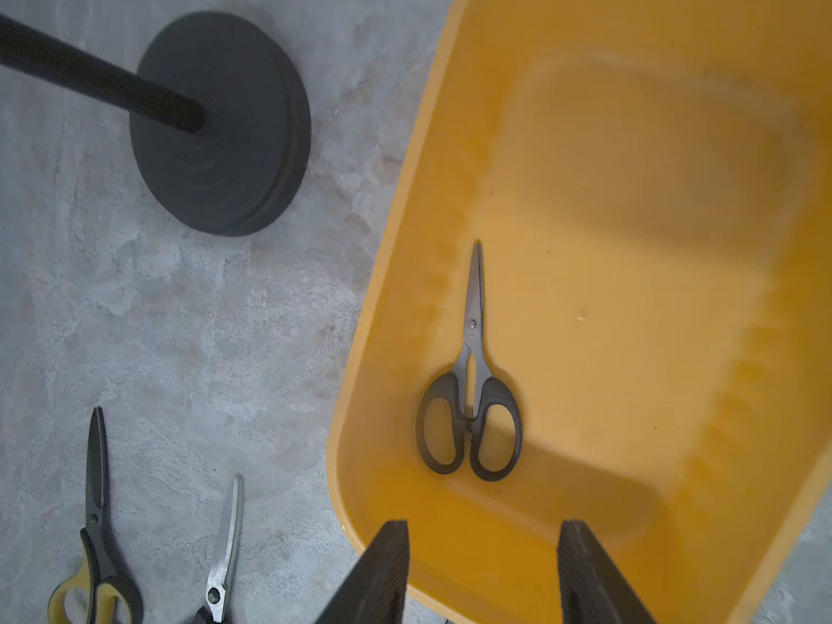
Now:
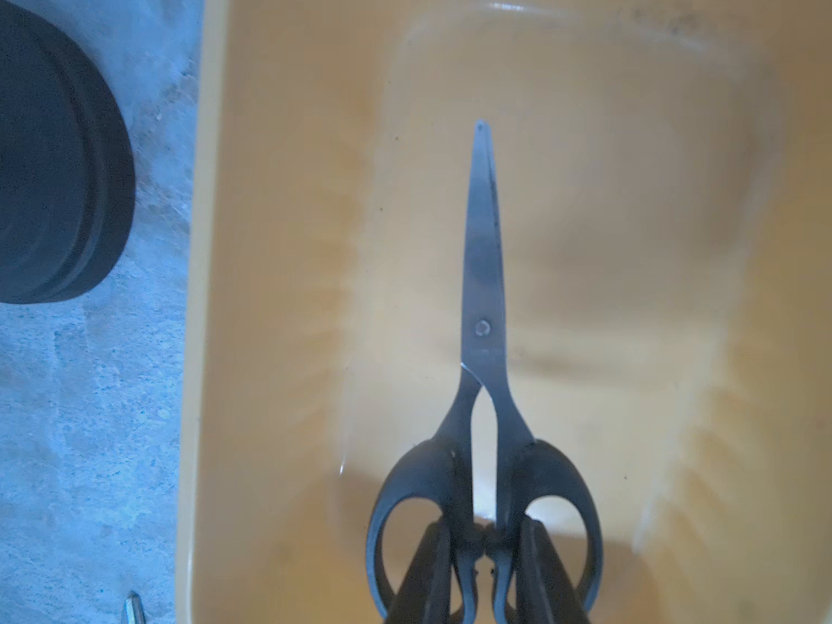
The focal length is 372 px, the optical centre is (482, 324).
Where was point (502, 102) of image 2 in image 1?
[594, 126]
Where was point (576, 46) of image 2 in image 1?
[656, 91]
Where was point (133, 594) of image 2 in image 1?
[239, 476]
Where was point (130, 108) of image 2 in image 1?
[317, 102]
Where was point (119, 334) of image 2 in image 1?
[273, 266]
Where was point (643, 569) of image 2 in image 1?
[662, 510]
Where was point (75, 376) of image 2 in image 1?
[233, 294]
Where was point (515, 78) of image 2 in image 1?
[606, 110]
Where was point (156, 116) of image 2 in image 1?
[334, 109]
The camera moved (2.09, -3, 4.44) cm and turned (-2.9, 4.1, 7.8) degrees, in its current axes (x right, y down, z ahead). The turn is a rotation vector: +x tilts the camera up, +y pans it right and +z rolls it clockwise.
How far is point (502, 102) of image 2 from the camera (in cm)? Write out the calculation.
Same point in image 1: (594, 126)
Lens distortion: small, but non-square pixels can throw off triangulation
Depth ≈ 13.3 cm
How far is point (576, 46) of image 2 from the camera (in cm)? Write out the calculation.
Same point in image 1: (656, 91)
Lens distortion: small, but non-square pixels can throw off triangulation
Depth ≈ 12.7 cm
